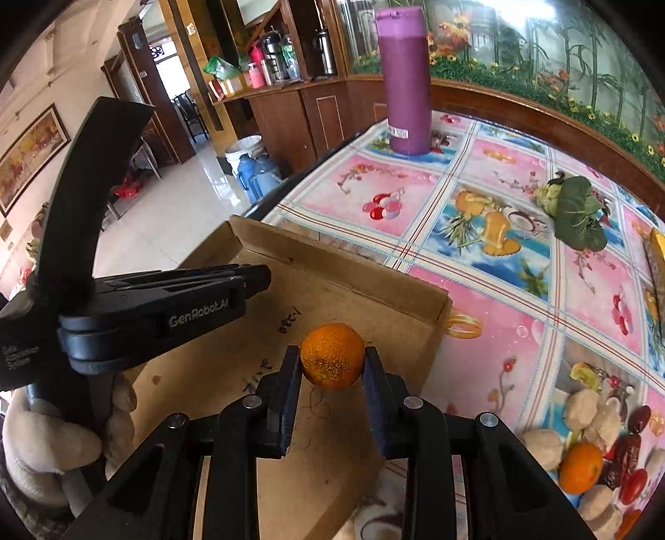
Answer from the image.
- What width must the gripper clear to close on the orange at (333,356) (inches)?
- 1.1 inches
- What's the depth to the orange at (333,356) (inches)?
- 4.0 inches
